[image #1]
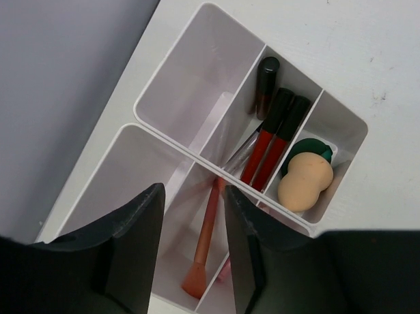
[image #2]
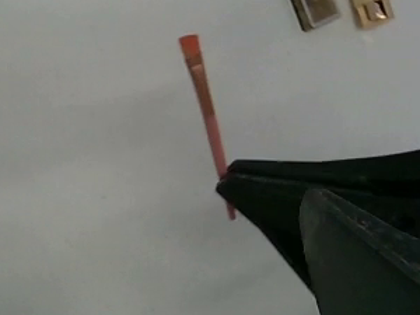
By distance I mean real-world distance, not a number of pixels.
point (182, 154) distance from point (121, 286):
4 inches
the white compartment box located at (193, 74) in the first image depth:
8 inches
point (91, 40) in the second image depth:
15 inches
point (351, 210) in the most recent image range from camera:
5 inches
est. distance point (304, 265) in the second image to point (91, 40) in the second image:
9 inches
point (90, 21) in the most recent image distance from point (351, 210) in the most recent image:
12 inches
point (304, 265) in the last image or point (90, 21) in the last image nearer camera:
point (304, 265) in the last image
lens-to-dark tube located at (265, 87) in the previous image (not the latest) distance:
8 inches
